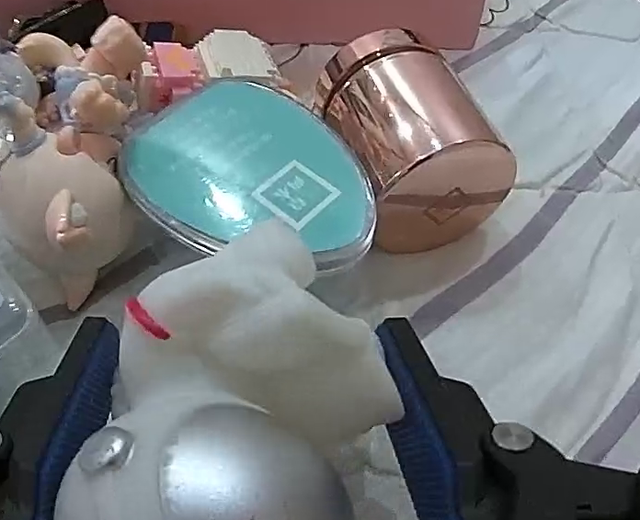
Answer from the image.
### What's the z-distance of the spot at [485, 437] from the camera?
About 3.2 in

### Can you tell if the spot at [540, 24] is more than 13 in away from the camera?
No

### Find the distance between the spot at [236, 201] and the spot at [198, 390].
About 2.3 in

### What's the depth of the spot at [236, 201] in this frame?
About 5.3 in

